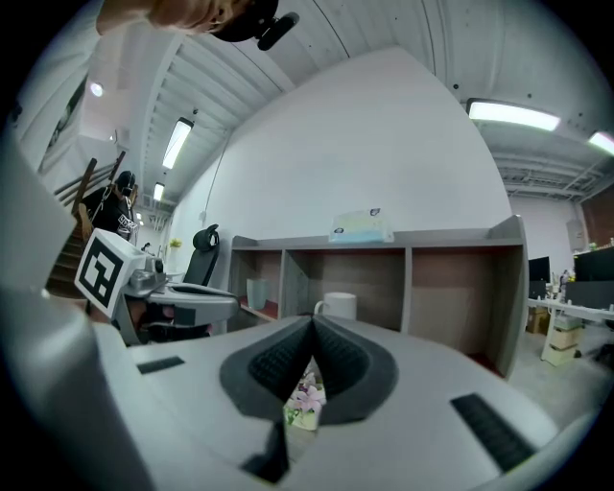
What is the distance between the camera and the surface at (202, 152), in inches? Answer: 71.7in.
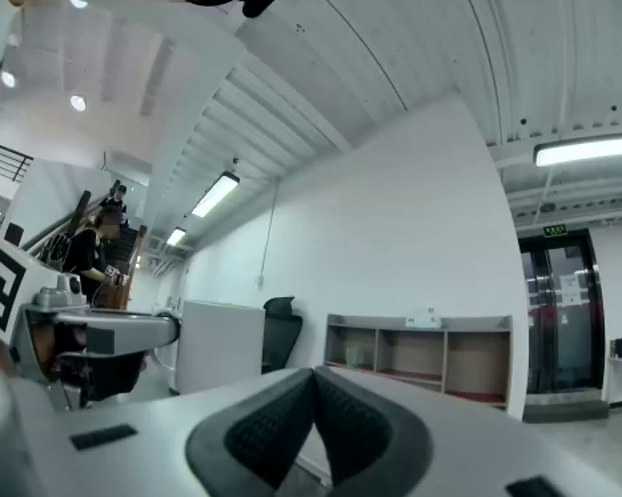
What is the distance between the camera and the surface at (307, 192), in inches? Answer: 73.8in.
